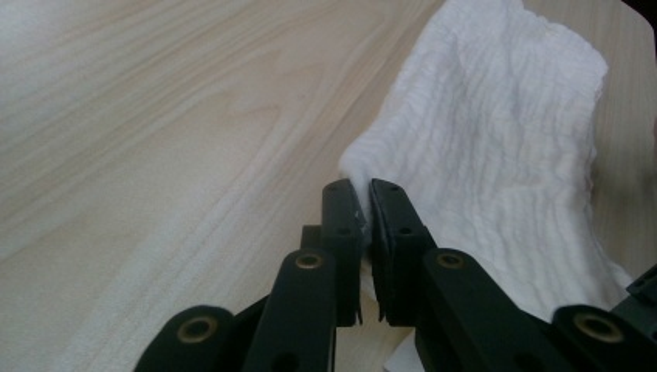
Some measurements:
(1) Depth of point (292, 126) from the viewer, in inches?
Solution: 6.4
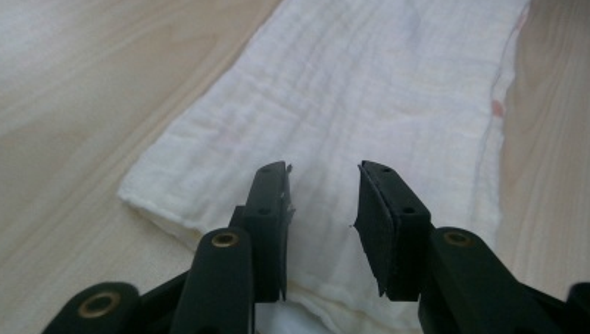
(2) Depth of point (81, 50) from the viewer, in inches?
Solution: 5.9
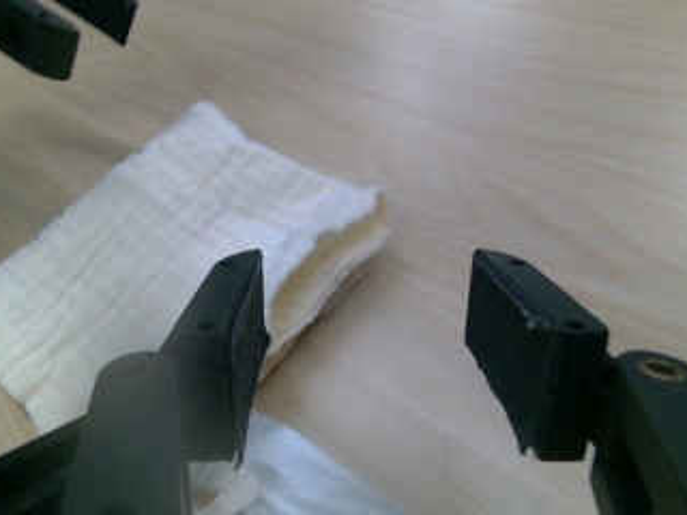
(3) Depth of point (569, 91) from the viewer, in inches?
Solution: 9.6
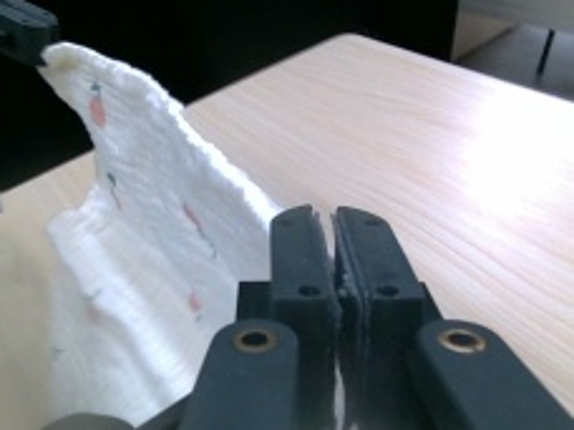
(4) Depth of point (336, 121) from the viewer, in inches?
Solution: 23.7
